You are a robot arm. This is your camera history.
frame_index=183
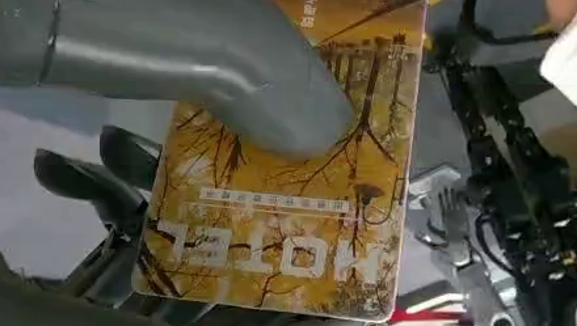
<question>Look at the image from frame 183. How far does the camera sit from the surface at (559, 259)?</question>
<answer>About 177 cm</answer>
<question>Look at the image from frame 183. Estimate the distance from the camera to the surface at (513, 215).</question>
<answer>About 185 cm</answer>
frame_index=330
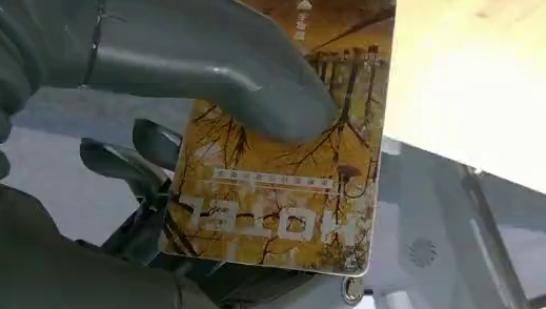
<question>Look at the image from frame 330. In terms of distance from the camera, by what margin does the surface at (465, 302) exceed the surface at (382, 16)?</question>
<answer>About 105 cm</answer>
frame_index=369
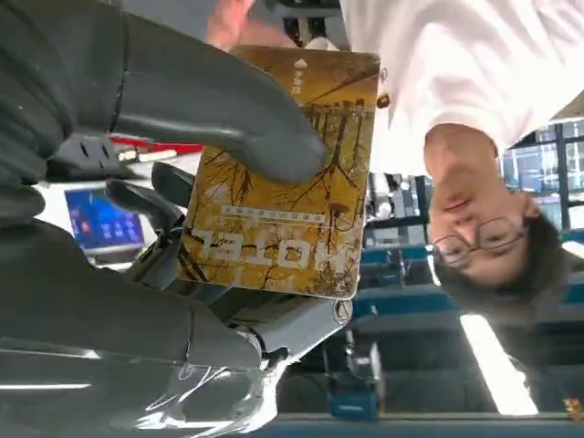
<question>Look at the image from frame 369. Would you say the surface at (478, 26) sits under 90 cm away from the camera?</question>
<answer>Yes</answer>
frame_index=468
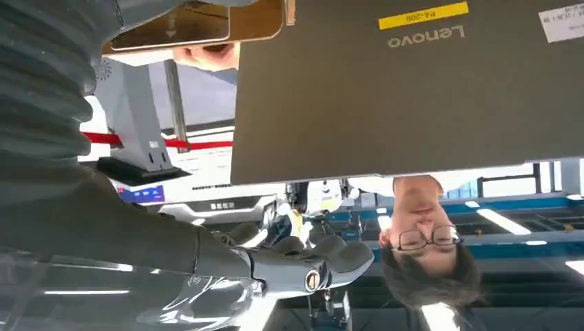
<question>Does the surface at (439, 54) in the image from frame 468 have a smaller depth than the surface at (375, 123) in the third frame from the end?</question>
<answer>No</answer>
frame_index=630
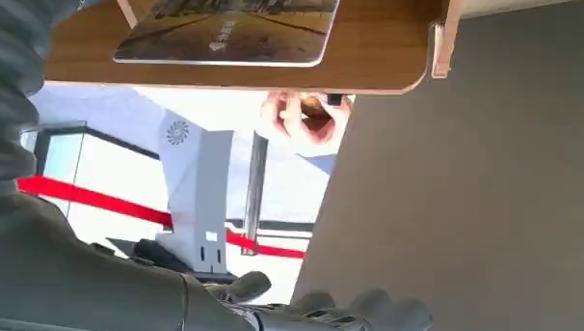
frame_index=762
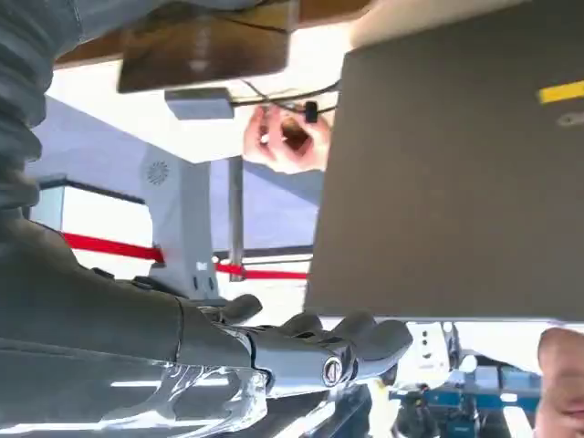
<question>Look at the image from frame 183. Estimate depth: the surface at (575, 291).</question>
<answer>About 173 cm</answer>
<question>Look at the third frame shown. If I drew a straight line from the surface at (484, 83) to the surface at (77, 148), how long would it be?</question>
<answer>About 116 cm</answer>
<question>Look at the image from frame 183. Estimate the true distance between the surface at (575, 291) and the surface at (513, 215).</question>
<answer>About 31 cm</answer>
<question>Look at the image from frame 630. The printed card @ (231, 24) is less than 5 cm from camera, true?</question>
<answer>No</answer>
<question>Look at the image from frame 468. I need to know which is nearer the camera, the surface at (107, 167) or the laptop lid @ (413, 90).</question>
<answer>The laptop lid @ (413, 90)</answer>
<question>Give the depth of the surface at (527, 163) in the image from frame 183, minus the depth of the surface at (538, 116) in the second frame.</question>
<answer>165 cm</answer>
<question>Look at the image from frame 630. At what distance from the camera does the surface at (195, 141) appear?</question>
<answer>About 144 cm</answer>
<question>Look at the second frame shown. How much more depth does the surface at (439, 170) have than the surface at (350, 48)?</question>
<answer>About 132 cm</answer>
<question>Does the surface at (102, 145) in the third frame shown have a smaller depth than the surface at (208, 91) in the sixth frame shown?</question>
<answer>No</answer>
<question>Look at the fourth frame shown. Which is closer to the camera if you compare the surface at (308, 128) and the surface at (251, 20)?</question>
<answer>The surface at (251, 20)</answer>
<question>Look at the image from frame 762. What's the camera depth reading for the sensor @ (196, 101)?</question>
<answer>About 43 cm</answer>
